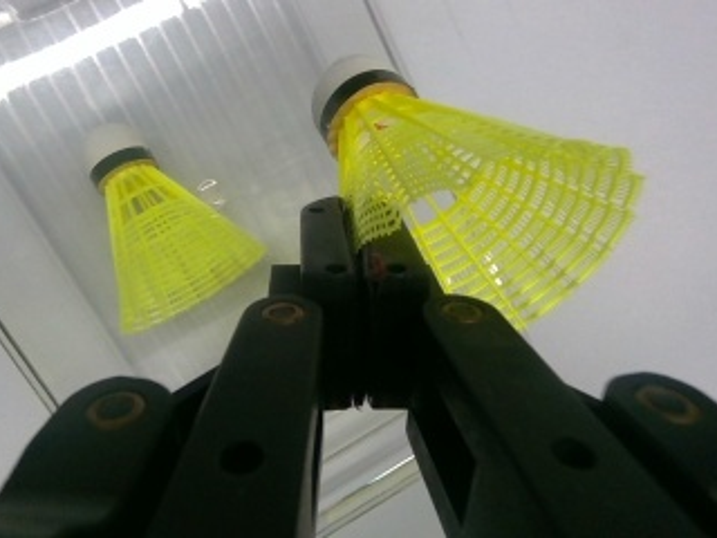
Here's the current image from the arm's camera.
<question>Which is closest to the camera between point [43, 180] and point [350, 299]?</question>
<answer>It looks like point [350, 299] is nearer.</answer>
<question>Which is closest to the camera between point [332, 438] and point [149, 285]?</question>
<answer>It looks like point [149, 285] is nearer.</answer>
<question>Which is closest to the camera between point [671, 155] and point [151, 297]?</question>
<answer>It looks like point [151, 297] is nearer.</answer>
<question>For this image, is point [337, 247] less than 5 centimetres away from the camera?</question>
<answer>No</answer>
